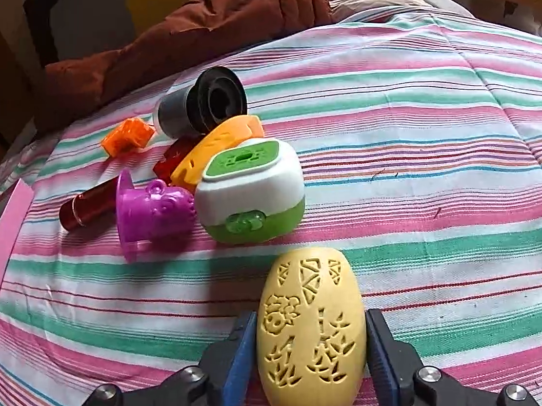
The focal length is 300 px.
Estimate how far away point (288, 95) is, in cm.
23.6
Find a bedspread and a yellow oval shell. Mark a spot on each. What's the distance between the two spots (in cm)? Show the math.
Bedspread: at (437, 133), depth ≈ 18.4 cm
Yellow oval shell: at (310, 318), depth ≈ 10.3 cm
Gap across the image ≈ 13.3 cm
Depth gap = 18.4 − 10.3 = 8.1 cm
Straight-line distance = √(gap across the image² + depth gap²) = √(13.3² + 8.1²) = 15.6 cm
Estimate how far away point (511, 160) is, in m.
0.160
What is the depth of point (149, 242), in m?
0.172
